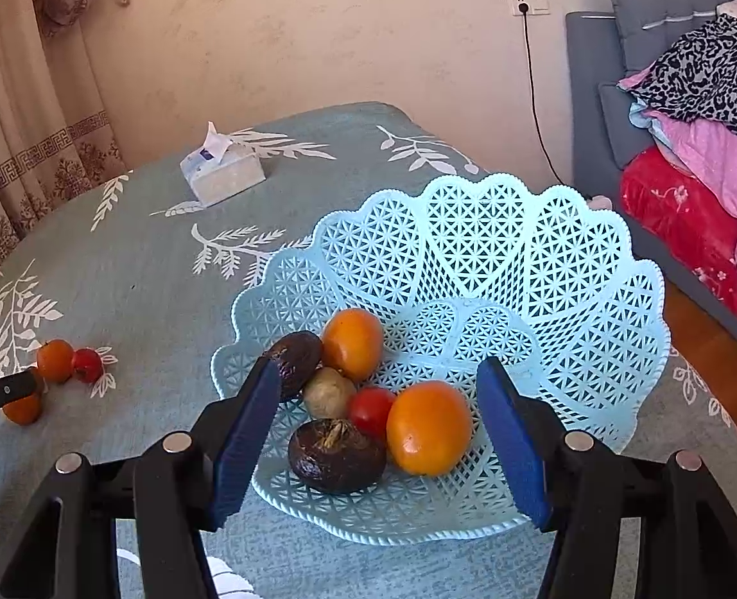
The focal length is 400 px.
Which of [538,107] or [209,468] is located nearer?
[209,468]

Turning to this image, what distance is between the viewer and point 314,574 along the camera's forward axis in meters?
0.14

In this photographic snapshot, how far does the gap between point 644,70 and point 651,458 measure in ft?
5.07

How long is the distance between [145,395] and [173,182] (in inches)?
17.01

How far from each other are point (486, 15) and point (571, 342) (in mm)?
1383

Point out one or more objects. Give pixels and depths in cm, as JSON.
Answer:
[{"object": "blue basket", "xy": [571, 295], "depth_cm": 19.5}]

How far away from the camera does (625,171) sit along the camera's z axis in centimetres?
115.8

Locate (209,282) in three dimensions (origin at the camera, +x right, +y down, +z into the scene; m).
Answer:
(-0.141, -0.013, 0.332)

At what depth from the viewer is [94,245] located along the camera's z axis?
46.1 centimetres

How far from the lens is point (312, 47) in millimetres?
1062

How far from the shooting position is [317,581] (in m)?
0.13

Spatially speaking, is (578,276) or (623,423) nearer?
(623,423)

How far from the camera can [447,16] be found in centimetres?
106.5

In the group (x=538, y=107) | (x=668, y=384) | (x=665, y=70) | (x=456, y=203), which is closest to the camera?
(x=668, y=384)

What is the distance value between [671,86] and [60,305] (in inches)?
65.26

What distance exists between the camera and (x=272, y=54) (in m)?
1.05

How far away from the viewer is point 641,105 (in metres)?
1.00

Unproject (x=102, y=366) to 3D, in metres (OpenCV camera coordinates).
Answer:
(-0.215, 0.059, 0.266)
